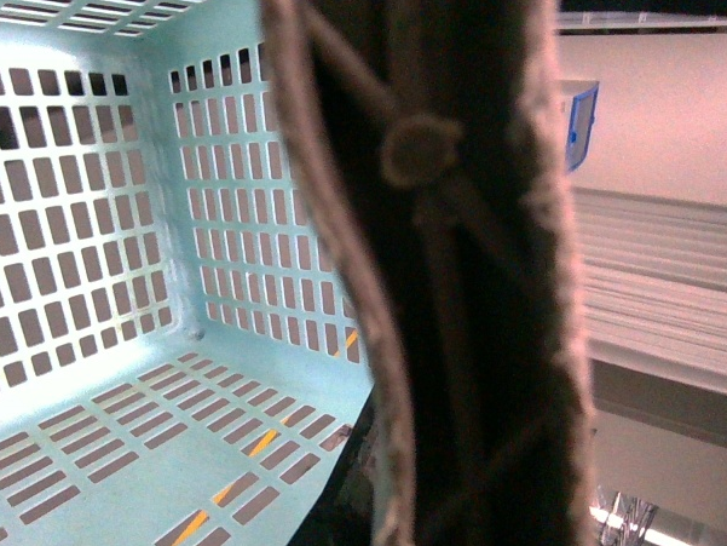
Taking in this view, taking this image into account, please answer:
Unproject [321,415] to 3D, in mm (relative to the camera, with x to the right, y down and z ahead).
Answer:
(-24, 80, 269)

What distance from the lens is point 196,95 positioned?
27.9 cm

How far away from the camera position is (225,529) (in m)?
0.207

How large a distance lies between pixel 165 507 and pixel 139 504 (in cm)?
1.3

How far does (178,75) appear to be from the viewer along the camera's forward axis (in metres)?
0.277

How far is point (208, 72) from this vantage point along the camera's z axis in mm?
271

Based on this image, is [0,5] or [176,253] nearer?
[0,5]

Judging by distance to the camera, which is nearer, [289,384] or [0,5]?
[0,5]

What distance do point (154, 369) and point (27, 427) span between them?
7.4 centimetres

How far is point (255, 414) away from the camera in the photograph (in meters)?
0.275

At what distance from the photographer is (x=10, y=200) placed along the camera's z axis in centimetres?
24.5

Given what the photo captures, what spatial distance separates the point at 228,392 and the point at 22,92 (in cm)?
19.4

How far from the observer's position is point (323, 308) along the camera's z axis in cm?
28.7

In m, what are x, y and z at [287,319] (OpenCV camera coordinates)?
(-0.048, 0.029, 0.304)

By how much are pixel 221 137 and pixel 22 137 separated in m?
0.100

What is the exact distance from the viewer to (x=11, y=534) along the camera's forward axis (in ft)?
0.680
